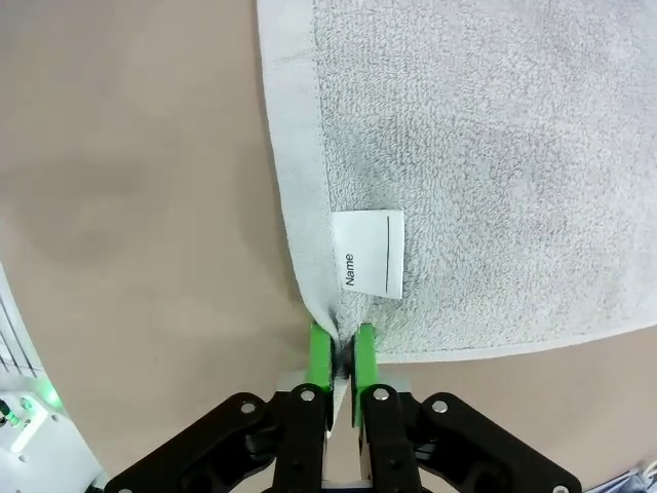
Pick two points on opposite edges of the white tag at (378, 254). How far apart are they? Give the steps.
True span ≈ 2.6 cm
Edge pixels: (336, 254), (402, 254)
Span in the image = 402 - 336 = 66 px
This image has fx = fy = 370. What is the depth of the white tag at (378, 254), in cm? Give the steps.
Distance from the camera = focal length * true span / span in the image = 370 * 2.6 / 66 = 14.6 cm
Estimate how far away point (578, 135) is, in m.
0.125
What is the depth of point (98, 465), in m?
0.369
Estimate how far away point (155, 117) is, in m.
0.118
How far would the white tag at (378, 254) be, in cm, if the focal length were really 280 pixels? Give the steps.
Distance from the camera = focal length * true span / span in the image = 280 * 2.6 / 66 = 11.0 cm
